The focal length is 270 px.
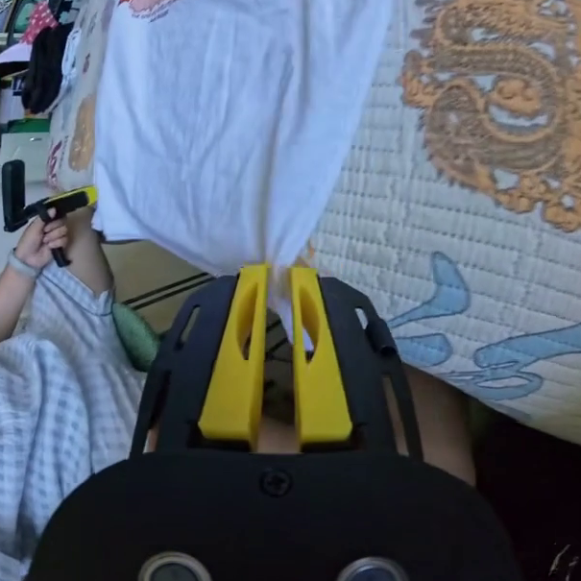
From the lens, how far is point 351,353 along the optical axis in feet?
0.26

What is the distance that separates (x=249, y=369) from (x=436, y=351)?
0.277 ft

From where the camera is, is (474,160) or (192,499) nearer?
(192,499)

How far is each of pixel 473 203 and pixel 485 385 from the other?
0.08m

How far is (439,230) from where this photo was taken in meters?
0.10

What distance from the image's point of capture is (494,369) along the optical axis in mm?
97

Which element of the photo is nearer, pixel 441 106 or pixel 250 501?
pixel 250 501

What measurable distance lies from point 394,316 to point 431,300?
0.061 ft

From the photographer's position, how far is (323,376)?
0.07 m

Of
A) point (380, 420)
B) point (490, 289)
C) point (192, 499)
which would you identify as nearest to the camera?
point (192, 499)

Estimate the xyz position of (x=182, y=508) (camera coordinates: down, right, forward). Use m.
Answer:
(0.043, -0.020, 0.040)

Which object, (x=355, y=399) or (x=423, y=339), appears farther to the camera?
(x=423, y=339)

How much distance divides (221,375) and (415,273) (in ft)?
0.28

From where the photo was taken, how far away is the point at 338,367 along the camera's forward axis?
0.08 meters

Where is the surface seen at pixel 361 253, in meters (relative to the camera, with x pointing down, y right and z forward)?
(-0.016, 0.031, 0.116)

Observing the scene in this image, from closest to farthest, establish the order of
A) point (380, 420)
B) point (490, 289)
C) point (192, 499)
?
point (192, 499) < point (380, 420) < point (490, 289)

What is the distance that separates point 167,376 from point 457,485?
0.08m

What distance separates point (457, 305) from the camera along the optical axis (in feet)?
0.32

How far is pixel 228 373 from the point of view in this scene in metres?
0.07

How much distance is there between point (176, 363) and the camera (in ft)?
0.24

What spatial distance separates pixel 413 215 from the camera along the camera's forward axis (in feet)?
0.33

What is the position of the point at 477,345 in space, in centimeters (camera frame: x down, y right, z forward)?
(2.4, 7.9, 9.8)

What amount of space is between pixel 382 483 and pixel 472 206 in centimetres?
9.4
